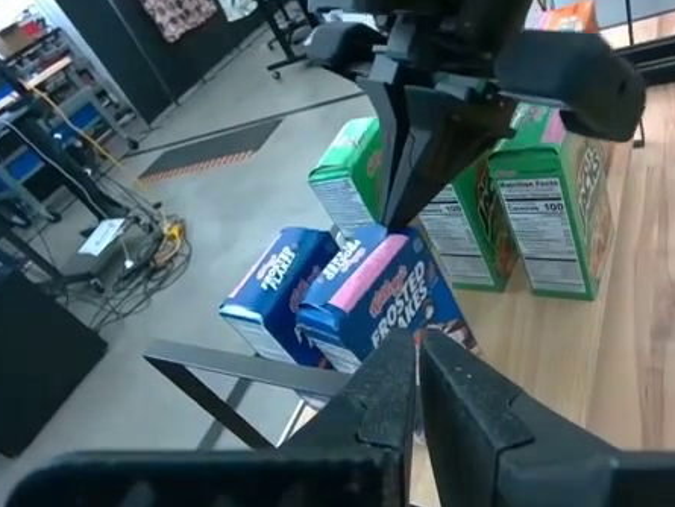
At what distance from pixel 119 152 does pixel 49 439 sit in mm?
3538

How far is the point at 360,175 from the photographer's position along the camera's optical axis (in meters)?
0.358

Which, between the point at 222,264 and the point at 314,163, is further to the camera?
the point at 314,163

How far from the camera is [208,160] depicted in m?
3.886

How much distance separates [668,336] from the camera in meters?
0.318

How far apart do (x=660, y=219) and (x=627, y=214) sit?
28mm

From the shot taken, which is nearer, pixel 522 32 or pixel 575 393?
pixel 522 32

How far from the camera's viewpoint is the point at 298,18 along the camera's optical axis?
4816mm

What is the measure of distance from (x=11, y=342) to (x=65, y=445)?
488mm

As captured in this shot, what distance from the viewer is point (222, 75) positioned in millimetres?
5684

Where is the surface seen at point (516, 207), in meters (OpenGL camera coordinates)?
(0.108, 0.028, -0.291)

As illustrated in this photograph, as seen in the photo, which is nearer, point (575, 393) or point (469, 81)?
point (469, 81)

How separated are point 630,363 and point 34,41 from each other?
5700mm

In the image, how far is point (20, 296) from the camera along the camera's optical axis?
215.3 centimetres

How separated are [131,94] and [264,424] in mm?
4567

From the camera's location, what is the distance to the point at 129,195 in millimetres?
3579

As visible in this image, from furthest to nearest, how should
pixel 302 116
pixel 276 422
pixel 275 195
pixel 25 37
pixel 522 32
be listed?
pixel 25 37
pixel 302 116
pixel 275 195
pixel 276 422
pixel 522 32

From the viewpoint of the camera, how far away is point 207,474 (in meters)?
0.036

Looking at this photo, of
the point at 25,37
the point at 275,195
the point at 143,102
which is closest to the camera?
the point at 275,195

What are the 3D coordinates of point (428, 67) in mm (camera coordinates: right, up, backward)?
(45, 91, -238)

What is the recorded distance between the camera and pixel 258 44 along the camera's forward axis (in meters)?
5.988

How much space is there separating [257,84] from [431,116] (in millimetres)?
4872

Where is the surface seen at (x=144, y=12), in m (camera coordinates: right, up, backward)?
(-1.968, 2.469, -5.197)
